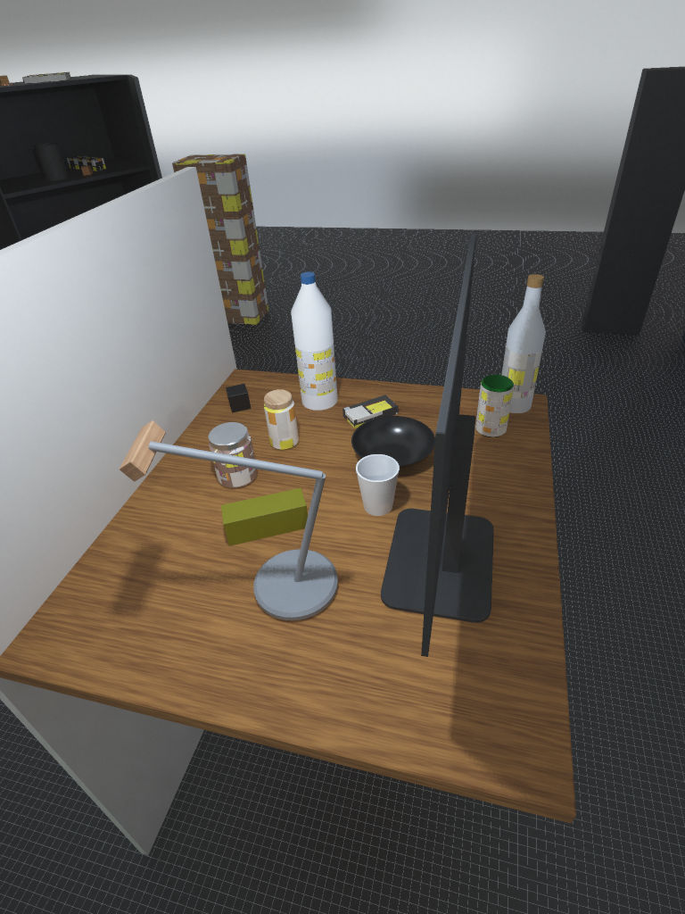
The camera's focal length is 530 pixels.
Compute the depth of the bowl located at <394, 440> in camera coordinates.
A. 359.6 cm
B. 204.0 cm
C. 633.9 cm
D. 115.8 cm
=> D.
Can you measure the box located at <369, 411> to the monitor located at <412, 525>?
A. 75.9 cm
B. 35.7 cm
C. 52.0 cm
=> B.
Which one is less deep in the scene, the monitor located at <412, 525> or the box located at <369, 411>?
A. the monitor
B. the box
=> A.
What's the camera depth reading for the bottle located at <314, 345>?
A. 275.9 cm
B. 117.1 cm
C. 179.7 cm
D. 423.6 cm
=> B.
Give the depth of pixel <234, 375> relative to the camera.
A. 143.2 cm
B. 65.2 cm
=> A.
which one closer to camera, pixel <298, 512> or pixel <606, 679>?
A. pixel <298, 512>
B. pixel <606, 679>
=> A.
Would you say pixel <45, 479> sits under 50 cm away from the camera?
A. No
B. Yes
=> A.
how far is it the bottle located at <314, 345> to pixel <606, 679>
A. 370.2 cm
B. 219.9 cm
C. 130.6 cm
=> C.
